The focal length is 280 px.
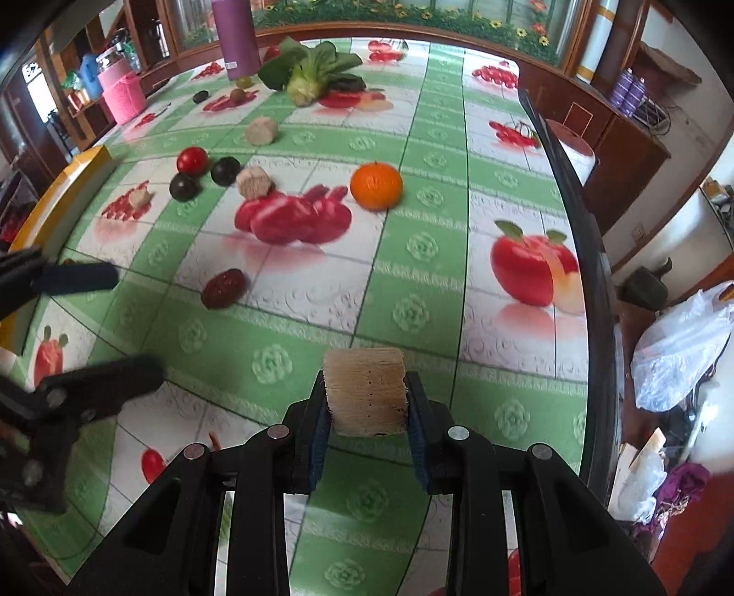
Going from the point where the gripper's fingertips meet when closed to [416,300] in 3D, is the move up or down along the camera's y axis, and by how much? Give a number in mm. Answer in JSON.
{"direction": "up", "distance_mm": 40}

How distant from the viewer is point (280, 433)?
3.00 inches

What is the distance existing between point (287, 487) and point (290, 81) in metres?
0.367

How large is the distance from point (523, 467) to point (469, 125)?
0.322 meters

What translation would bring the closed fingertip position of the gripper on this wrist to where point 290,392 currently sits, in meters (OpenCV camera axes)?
(-0.040, 0.008, 0.008)

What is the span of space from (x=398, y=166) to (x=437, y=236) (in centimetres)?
7.8

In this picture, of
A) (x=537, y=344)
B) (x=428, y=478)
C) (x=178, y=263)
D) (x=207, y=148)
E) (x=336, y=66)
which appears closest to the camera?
(x=428, y=478)

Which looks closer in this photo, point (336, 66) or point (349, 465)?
point (349, 465)

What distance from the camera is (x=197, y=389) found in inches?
5.32

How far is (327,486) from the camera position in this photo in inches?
4.59

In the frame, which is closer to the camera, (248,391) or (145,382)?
(145,382)

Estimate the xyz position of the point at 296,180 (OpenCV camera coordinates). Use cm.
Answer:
(-5.4, -10.0, 20.4)

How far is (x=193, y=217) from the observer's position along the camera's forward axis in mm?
189

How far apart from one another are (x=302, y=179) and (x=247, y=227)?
0.199ft

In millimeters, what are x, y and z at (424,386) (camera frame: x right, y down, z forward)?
(31, 41, 140)

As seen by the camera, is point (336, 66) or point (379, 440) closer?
point (379, 440)

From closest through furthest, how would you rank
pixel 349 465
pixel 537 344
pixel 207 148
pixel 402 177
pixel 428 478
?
pixel 428 478
pixel 349 465
pixel 537 344
pixel 402 177
pixel 207 148

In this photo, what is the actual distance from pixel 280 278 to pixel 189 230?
0.312 ft

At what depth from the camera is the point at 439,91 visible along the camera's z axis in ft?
0.962

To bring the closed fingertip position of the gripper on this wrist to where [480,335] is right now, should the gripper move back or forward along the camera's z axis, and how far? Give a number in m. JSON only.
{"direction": "forward", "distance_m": 0.023}

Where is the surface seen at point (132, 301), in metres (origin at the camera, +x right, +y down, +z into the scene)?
(-0.172, -0.003, 0.157)

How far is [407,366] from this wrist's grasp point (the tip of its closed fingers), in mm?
27

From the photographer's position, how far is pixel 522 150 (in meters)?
0.236

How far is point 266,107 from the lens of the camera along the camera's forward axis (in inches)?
10.47

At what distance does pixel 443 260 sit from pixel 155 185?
0.282 meters

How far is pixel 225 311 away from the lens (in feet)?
0.512

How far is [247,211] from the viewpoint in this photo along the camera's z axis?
0.190 meters
